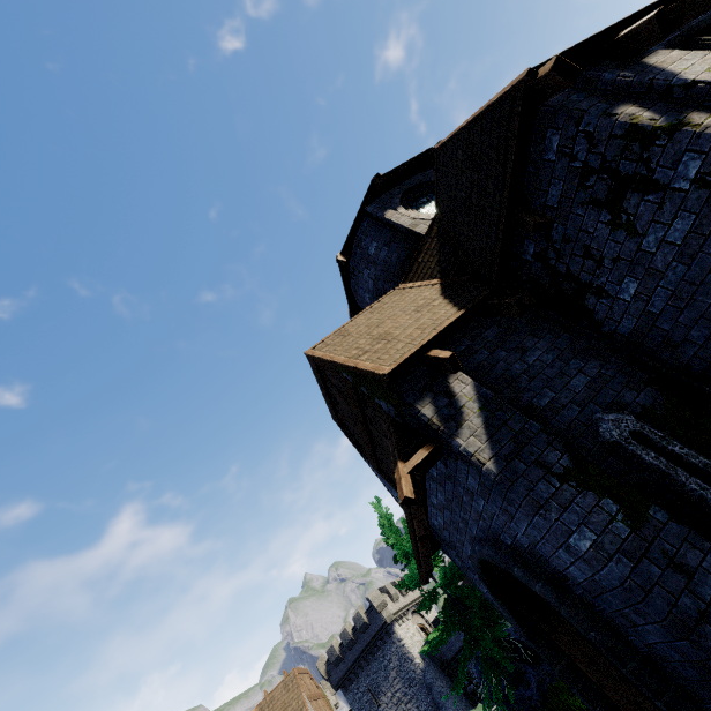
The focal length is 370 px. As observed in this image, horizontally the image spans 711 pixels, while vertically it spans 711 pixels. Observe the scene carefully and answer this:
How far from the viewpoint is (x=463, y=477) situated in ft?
17.7

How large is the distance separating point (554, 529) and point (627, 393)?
7.80 ft

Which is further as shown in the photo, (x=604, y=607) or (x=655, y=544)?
(x=604, y=607)

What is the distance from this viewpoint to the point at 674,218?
4180 millimetres

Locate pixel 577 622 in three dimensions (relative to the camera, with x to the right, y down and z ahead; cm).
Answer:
(281, 336, 469)

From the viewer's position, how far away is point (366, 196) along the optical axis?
10984mm

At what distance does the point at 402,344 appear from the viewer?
6.17 metres

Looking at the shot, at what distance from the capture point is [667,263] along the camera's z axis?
14.8 ft

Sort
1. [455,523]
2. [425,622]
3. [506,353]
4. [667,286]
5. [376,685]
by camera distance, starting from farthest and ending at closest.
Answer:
[425,622] → [376,685] → [455,523] → [506,353] → [667,286]

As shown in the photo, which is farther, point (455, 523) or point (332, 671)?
point (332, 671)

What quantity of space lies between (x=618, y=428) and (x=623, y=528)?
1313 mm

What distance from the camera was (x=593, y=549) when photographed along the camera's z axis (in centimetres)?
392

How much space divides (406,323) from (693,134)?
4.34m

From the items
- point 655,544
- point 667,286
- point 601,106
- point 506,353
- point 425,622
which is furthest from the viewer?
point 425,622

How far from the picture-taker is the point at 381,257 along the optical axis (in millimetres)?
10846

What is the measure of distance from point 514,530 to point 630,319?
3414 mm

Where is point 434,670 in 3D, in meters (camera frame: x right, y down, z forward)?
(7.88, 31.03, 36.65)

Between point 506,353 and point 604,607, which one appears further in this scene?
point 506,353

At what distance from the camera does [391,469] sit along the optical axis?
9260mm

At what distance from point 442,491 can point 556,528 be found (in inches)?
109

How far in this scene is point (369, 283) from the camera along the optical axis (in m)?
11.5

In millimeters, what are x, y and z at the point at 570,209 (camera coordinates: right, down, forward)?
(2929, -1984, 5021)

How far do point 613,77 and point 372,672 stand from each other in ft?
166
